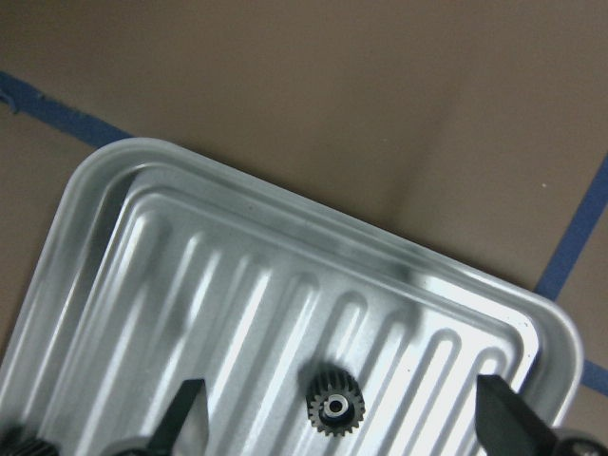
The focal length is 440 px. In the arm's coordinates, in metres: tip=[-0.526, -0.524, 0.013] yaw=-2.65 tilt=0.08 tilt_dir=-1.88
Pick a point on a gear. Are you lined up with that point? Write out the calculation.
Gear: pixel (334, 398)
Going straight down, the gripper lands at: (337, 383)
Error right in the picture ≈ -0.001 m
Error up in the picture ≈ -0.006 m
Picture right, in the arm's axes = (cos(yaw), sin(yaw)) = (cos(-2.65), sin(-2.65)) = (-0.882, -0.472)
Picture up, in the arm's axes = (-sin(yaw), cos(yaw)) = (0.472, -0.882)
Move = error right × picture right + error up × picture up = -0.001 × (-0.882, -0.472) + (-0.006) × (0.472, -0.882) = (-0.002, 0.006) m
Goal = tip + move = (-0.526, -0.524) + (-0.002, 0.006) = (-0.528, -0.518) m
Distance to move = √((-0.002)² + 0.006²) = 0.006 m
Lined up (within 0.02 m)? 0.006 < 0.02, so yes
